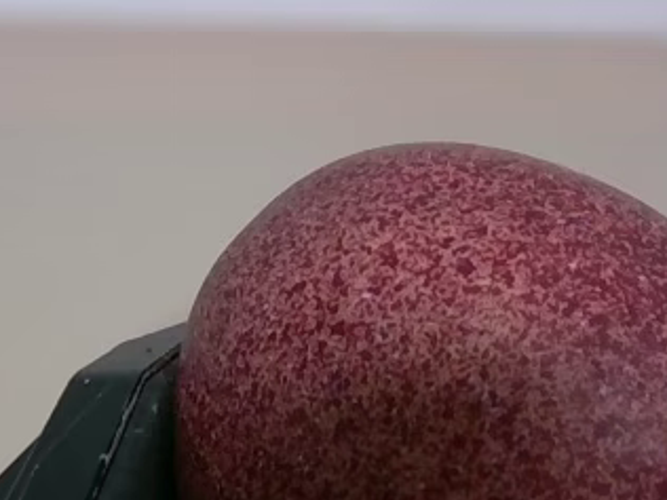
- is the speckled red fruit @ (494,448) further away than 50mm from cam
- Yes
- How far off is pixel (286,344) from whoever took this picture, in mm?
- About 69mm
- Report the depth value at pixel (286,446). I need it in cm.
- About 6.8cm
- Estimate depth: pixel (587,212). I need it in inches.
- About 2.9in
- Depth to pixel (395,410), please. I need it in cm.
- About 6.5cm
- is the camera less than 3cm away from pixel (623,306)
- No
